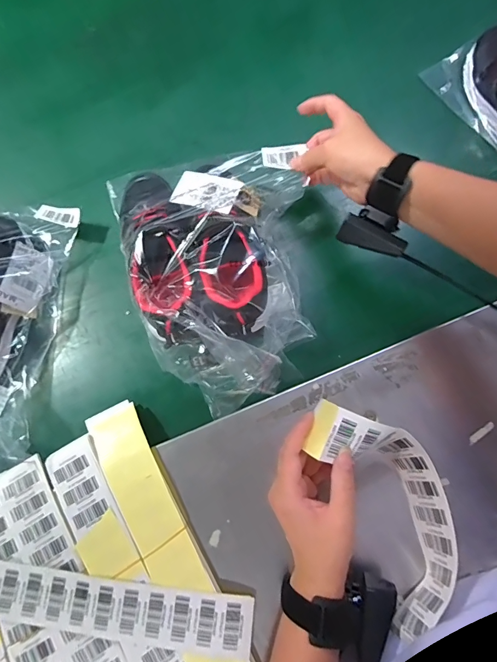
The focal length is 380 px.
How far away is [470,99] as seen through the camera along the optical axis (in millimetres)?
519

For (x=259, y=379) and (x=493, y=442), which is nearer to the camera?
(x=259, y=379)

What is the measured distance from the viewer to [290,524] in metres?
0.34

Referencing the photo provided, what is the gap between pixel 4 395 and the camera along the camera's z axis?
458 mm

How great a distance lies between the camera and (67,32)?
56.9cm

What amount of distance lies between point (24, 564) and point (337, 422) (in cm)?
34.9

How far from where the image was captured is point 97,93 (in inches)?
21.68

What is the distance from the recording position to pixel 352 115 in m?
0.40

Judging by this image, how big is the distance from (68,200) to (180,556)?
45.3cm

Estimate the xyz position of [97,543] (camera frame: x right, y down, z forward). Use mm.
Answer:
(-154, 216, 387)

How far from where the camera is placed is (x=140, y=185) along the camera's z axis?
46.8 cm

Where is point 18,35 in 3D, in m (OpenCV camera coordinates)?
(-0.340, -0.437, 0.564)

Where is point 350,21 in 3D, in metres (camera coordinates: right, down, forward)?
(0.155, -0.471, 0.578)

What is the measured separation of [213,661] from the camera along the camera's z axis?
0.36 m

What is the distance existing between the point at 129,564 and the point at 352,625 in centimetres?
21.7

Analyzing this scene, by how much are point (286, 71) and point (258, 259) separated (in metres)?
0.33

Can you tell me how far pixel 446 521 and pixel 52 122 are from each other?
0.69 m

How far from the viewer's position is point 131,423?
418 millimetres

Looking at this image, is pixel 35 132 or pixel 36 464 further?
pixel 35 132

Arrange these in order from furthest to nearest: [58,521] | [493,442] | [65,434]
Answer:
1. [493,442]
2. [65,434]
3. [58,521]

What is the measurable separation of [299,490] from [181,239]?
277 millimetres

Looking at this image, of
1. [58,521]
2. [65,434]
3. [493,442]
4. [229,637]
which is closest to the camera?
[229,637]

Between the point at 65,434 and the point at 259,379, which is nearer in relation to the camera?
the point at 259,379
